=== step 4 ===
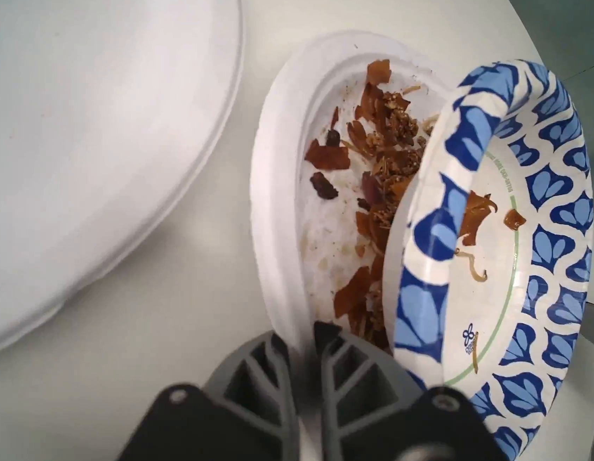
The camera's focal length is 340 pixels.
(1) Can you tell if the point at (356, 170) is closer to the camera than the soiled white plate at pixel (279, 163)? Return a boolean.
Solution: False
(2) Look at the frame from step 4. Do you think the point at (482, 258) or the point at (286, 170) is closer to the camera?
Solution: The point at (286, 170) is nearer the lens.
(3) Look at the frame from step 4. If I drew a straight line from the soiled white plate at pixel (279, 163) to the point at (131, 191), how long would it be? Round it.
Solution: I get 2in.
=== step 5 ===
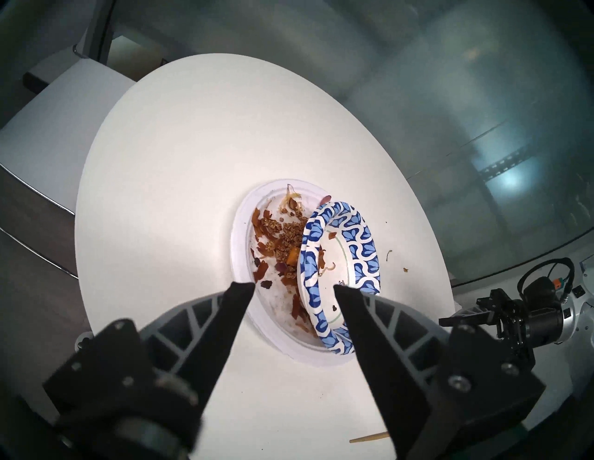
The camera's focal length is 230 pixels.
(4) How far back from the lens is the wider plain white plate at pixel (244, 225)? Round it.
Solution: Somewhere near 10in.
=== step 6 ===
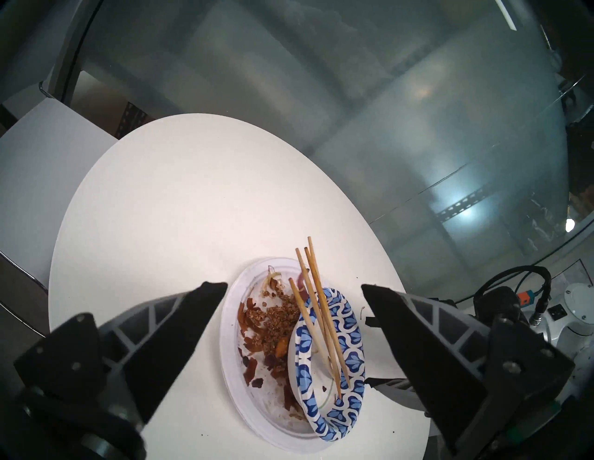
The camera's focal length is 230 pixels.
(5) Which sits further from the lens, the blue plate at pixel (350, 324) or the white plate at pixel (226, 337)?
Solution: Looks like the blue plate.
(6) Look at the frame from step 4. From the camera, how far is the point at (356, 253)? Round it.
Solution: Somewhere near 6in.
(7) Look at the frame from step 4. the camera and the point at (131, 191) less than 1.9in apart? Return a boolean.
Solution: False
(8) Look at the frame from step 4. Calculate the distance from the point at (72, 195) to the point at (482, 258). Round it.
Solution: roughly 9in
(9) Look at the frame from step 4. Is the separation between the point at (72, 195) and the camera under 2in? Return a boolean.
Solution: False
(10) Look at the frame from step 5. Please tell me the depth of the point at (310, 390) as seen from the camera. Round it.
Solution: Estimated at 9in.
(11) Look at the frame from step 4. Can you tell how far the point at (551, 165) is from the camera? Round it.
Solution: Looks like 7in.
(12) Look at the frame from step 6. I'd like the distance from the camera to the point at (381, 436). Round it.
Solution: Maybe 13in.
